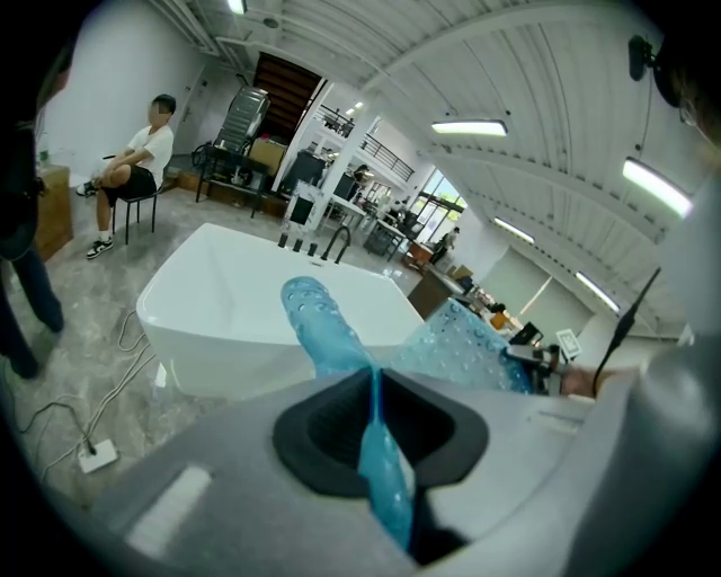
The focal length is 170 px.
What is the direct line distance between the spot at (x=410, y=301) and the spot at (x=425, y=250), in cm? Around 268.1 cm
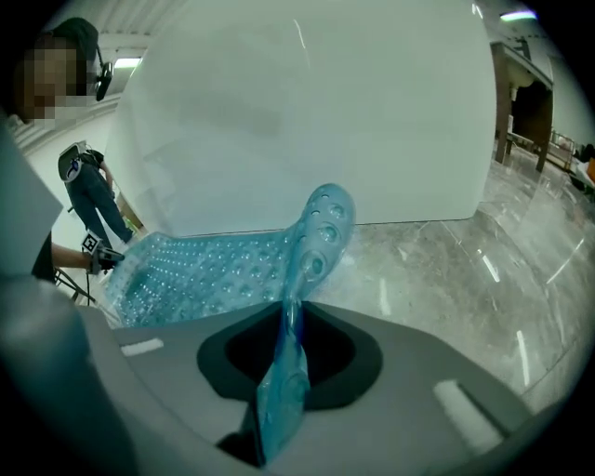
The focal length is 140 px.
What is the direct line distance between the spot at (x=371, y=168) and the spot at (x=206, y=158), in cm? Around 30.5 cm
